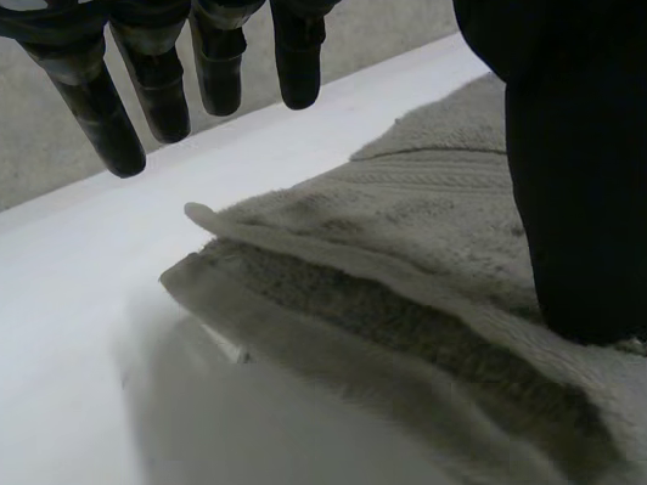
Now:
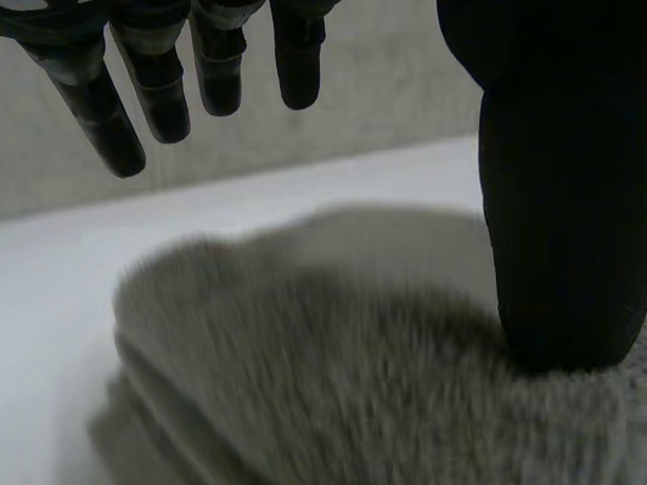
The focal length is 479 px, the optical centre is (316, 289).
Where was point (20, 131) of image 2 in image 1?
[28, 103]
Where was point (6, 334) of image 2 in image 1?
[65, 292]
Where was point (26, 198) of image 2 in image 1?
[49, 171]
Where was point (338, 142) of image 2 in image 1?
[343, 56]
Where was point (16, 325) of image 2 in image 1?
[71, 282]
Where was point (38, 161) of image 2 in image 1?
[52, 130]
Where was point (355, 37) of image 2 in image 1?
out of view
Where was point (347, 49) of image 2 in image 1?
out of view
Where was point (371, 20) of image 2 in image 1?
out of view
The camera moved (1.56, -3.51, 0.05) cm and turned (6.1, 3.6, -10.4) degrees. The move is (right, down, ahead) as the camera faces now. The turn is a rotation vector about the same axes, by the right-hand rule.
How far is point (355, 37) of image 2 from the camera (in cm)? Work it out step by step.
In image 1: out of view, so can't triangulate
Estimated depth ≈ 72.0 cm
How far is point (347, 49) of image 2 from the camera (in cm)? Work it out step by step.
In image 1: out of view, so can't triangulate
Estimated depth ≈ 72.0 cm
